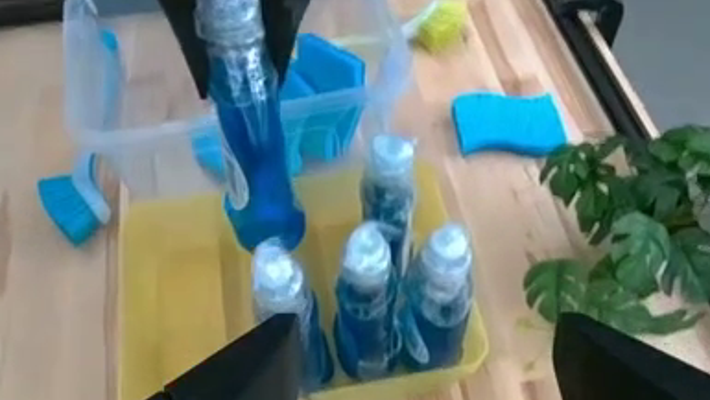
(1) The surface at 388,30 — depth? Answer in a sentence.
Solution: The surface at 388,30 has a depth from the camera of 0.475 m.
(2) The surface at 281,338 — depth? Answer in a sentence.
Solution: The surface at 281,338 has a depth from the camera of 0.092 m.
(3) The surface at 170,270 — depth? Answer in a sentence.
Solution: The surface at 170,270 has a depth from the camera of 0.523 m.
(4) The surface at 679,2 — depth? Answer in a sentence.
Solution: The surface at 679,2 has a depth from the camera of 2.045 m.
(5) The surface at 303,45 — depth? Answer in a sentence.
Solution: The surface at 303,45 has a depth from the camera of 0.534 m.
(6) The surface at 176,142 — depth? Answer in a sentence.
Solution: The surface at 176,142 has a depth from the camera of 0.427 m.
